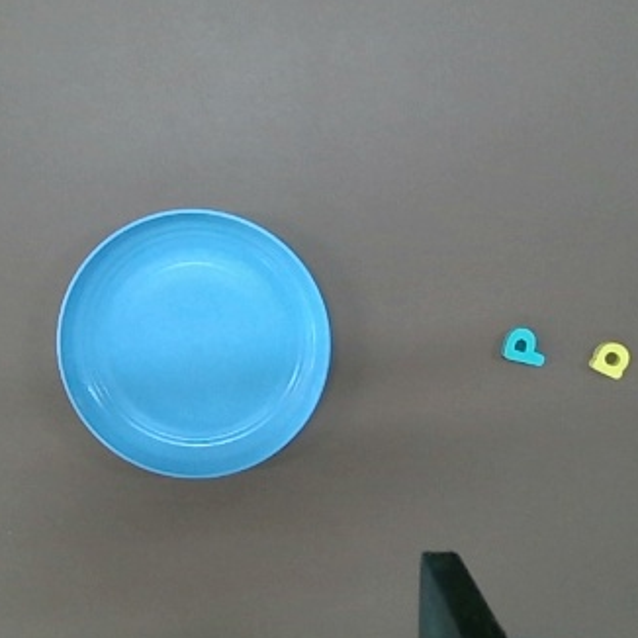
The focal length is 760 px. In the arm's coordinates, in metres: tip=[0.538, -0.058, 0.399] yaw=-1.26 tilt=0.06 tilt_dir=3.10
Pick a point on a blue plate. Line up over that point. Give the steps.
Blue plate: at (194, 343)
Spot straight below the gripper: (244, 287)
Offset right in the image ~ -0.038 m
Offset up in the image ~ -0.041 m
Image right, in the arm's axes = (cos(yaw), sin(yaw)) = (cos(-1.26), sin(-1.26)) = (0.306, -0.952)
Image up, in the arm's axes = (-sin(yaw), cos(yaw)) = (0.952, 0.306)
Move = offset right * image right + offset up * image up = -0.038 * (0.306, -0.952) + (-0.041) * (0.952, 0.306) = (-0.051, 0.024) m
New position = tip + move = (0.538, -0.058) + (-0.051, 0.024) = (0.487, -0.034) m
Length of the move = sqrt((-0.051)**2 + 0.024**2) = 0.056 m
Lined up before moving (within 0.02 m)? 0.056 >= 0.02, so no
